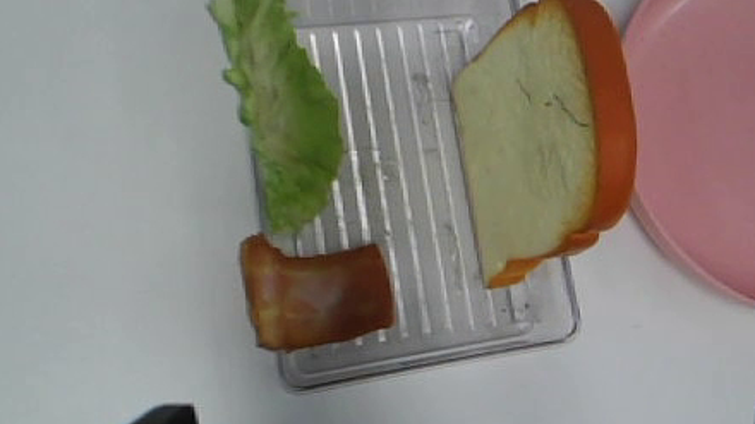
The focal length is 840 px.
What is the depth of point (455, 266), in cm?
42.0
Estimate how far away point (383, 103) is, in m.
0.429
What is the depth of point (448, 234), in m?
0.423
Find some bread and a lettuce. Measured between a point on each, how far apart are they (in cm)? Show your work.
Bread: pixel (544, 119), depth ≈ 33.9 cm
Lettuce: pixel (285, 102), depth ≈ 40.2 cm
Offset across the image ≈ 11.9 cm
Depth offset = 40.2 − 33.9 = 6.3 cm
Distance = √(offset across the image² + depth offset²) = √(11.9² + 6.3²) = 13.5 cm
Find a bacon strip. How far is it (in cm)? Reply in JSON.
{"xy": [325, 299], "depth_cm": 39.6}
